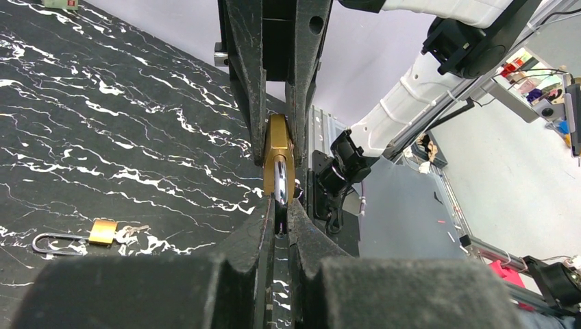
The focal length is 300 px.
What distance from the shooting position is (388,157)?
913mm

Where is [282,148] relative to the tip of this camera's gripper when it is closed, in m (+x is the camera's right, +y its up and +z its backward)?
(0.001, 0.028, -0.006)

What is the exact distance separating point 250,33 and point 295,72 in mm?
32

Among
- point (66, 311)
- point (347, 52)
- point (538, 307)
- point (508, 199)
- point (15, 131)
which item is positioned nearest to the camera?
point (66, 311)

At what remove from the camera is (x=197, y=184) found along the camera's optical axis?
499mm

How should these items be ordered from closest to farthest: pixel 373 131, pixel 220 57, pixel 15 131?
pixel 220 57 → pixel 15 131 → pixel 373 131

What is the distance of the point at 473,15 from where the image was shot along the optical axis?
352 millimetres

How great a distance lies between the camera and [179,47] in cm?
71.8

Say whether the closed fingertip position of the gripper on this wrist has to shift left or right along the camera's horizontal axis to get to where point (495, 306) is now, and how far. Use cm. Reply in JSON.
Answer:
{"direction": "right", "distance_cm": 2.4}

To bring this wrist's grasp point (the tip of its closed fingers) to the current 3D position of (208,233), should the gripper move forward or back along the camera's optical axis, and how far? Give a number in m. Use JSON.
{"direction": "forward", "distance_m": 0.305}

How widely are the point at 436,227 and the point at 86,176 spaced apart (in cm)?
81.2

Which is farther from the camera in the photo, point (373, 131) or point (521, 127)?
point (521, 127)

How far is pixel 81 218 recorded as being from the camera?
0.376 metres

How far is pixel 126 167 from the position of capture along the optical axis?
452 mm

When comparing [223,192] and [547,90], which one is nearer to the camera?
[223,192]

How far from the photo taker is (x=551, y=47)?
267.3 cm

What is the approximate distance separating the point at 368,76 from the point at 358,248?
1.483ft

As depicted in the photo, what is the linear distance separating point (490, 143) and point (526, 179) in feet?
1.538

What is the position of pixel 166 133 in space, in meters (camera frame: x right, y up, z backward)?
(-0.213, 0.061, -0.533)

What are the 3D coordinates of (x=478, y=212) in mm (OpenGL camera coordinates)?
(1586, -367, -2406)

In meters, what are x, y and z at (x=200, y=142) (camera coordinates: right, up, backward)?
(-0.160, 0.048, -0.561)

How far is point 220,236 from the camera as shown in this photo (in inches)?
18.16

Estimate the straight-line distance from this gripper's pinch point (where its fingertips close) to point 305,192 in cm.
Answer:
47.2

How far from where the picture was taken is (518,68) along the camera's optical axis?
9.408ft

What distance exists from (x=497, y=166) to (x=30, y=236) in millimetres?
2914

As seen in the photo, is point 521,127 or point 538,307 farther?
point 521,127

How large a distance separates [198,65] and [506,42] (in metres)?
0.602
